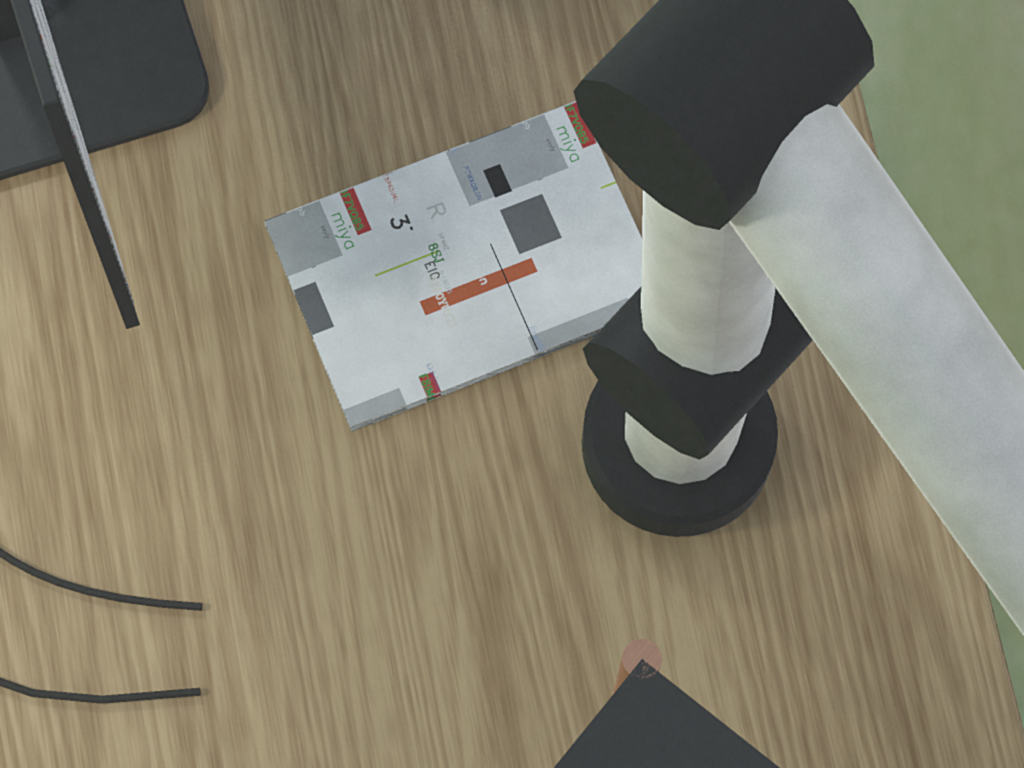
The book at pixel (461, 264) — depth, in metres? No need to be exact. The camera is 1.6 meters from the book at pixel (461, 264).
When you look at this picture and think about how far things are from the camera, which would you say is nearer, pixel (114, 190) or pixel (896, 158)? Pixel (114, 190) is closer.
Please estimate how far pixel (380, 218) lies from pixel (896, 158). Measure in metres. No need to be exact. approx 0.9 meters
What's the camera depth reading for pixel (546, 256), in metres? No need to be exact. Roughly 1.6 meters.
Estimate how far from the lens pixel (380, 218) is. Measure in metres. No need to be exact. Estimated at 1.7 meters.
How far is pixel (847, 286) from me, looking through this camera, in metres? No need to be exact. 1.1 meters from the camera.
